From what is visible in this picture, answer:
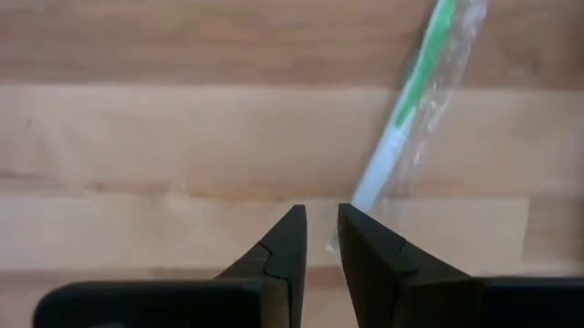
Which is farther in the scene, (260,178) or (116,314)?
(260,178)

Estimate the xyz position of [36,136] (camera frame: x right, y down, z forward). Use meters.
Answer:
(-0.121, -0.013, 0.134)

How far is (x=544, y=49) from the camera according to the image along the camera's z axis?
0.436ft

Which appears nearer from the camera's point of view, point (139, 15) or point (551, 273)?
point (139, 15)

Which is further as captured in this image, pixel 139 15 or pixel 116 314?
pixel 139 15

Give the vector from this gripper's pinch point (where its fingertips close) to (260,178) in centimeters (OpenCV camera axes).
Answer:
(-2.8, -1.2, 3.0)

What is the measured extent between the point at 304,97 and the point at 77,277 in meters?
0.14

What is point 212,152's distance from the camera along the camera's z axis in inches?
5.40

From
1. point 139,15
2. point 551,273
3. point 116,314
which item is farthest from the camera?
point 551,273

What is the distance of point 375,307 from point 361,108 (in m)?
0.09

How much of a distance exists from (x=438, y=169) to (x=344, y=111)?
0.05 metres

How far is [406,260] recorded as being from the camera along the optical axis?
0.06 m

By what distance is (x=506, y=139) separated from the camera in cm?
13.9

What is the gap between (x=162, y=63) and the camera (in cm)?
13.0

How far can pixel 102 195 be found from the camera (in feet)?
0.46

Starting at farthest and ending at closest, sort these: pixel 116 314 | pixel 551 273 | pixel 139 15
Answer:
pixel 551 273
pixel 139 15
pixel 116 314

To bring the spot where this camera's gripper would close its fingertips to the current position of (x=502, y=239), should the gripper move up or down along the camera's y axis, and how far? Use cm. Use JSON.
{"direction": "down", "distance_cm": 1.9}

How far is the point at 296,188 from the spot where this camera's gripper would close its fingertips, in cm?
3.4

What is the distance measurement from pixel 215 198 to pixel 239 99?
0.05 meters

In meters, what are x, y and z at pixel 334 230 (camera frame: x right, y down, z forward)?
(0.018, 0.032, 0.145)

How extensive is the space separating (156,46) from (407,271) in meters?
0.13

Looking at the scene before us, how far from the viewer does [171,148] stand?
137mm

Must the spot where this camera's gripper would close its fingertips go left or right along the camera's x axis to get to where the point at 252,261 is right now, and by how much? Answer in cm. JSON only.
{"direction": "left", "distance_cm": 2.0}

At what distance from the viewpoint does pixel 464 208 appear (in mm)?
144

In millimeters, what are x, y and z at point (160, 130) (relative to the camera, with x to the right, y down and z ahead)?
(-63, -15, 135)

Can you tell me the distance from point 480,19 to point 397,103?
51mm

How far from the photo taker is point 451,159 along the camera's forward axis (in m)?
0.14
